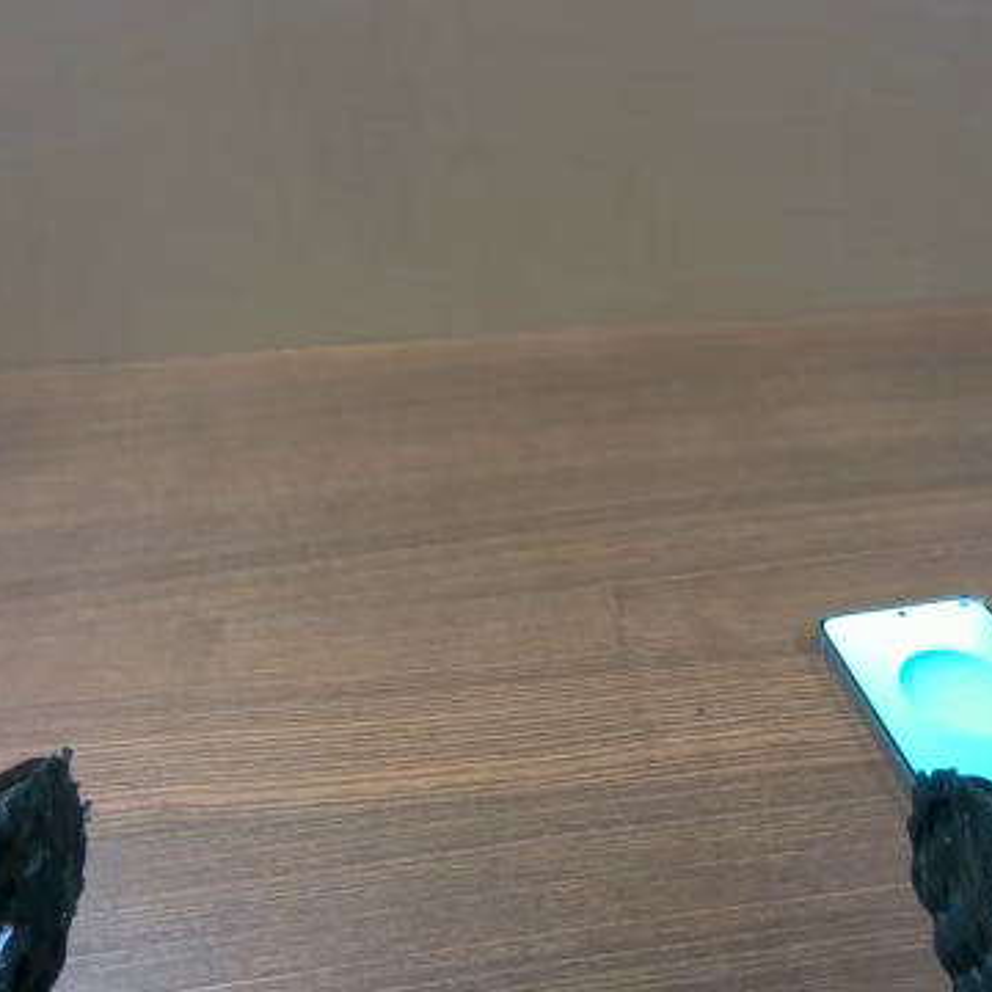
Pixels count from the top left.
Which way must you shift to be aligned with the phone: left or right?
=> Right.
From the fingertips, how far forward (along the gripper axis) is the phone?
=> It's 17.1 cm.
